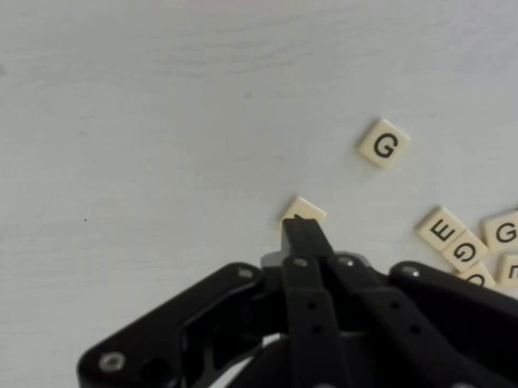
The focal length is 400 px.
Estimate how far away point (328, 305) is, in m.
0.098
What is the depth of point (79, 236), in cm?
20.4
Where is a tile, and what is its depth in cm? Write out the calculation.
Position in the image: (383, 143)
Opposite edges: (371, 160), (395, 127)
Size in the image = sqrt((395 - 371)**2 + (160 - 127)**2) = 41 px
Real size ~ 1.9 cm
Distance = focal length * real size / size in the image = 400 * 1.9 / 41 = 18.5 cm
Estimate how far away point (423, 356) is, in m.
0.078
